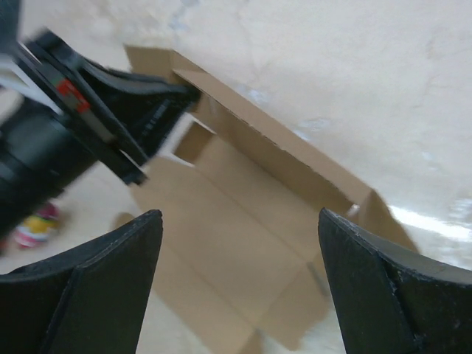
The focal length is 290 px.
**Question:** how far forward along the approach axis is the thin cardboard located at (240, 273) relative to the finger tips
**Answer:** Approximately 4.6 centimetres.

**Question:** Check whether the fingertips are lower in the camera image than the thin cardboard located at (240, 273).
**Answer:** No.

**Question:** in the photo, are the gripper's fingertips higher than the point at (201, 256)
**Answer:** Yes.

